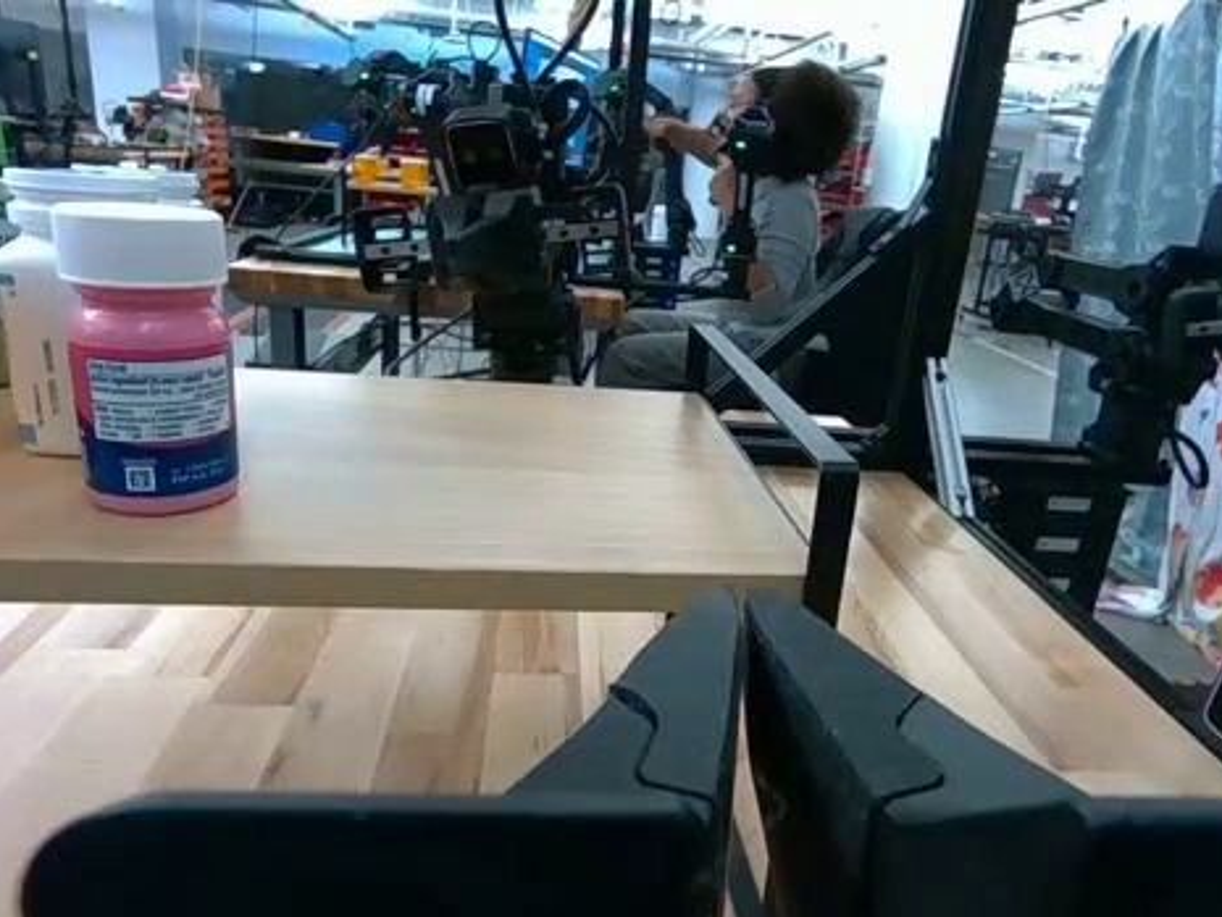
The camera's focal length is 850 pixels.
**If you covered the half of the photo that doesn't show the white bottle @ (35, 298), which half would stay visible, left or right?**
left

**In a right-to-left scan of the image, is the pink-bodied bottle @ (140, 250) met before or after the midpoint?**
after

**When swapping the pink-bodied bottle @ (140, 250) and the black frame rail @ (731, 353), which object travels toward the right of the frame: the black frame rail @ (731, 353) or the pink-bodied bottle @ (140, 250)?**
the pink-bodied bottle

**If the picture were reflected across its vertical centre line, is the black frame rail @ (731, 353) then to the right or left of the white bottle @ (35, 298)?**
left

